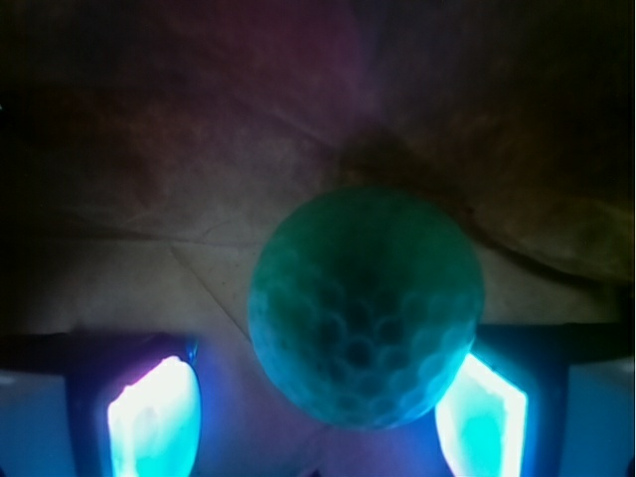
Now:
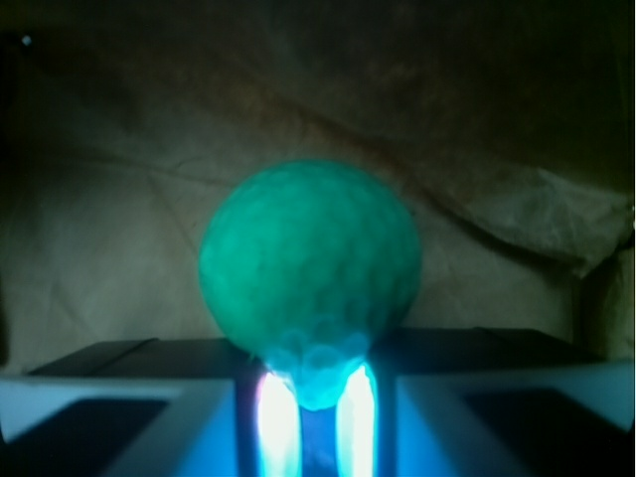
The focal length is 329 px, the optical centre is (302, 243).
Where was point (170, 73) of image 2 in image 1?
[187, 130]
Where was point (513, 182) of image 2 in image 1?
[569, 213]
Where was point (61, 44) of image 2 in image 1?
[51, 108]
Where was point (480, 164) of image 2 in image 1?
[539, 200]
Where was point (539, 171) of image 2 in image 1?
[595, 201]
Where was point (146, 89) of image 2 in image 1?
[160, 152]
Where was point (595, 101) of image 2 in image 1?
out of view
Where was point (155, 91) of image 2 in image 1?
[171, 153]
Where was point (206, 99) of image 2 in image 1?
[231, 156]
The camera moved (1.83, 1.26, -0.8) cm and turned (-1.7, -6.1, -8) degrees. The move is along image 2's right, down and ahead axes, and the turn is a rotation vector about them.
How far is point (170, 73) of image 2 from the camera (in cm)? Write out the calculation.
In image 1: (187, 130)
Lens distortion: small
With the camera's turn undone = (187, 130) rotated by (1.7, 6.1, 8) degrees = (241, 110)
Shift in x = 241 - 170 = 71 px
Pixels from centre = 241 - 302 = -61 px
Depth = (focal length * move right - pixels from centre * move ahead) / shift = (329 * 1.83 - (-61) * (-0.8)) / 71 = (602.07 - 48.8) / 71 = 553.27 / 71 = 7.8 cm
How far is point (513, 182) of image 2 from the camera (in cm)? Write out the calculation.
In image 1: (569, 213)
Lens distortion: too large to triangulate
Depth ≈ 6.5 cm
